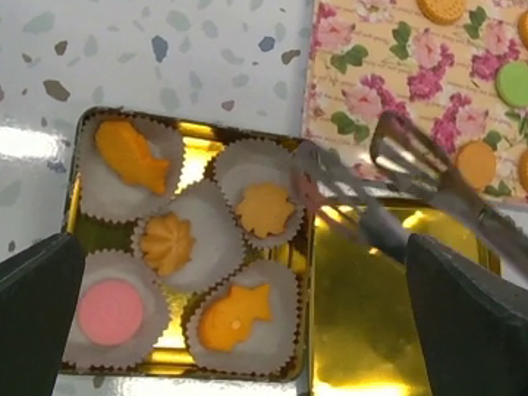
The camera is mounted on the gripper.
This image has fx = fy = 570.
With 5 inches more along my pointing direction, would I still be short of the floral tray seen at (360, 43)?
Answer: yes
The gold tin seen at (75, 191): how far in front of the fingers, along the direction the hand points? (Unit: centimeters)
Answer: 15.8 centimeters.
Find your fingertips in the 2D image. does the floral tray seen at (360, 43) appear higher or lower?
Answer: The floral tray seen at (360, 43) is higher in the 2D image.
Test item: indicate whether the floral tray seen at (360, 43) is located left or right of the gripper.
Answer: The floral tray seen at (360, 43)? right.
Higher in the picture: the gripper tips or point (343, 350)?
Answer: In the picture, the gripper tips appear higher than point (343, 350).
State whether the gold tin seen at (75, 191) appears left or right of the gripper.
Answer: My answer: left.
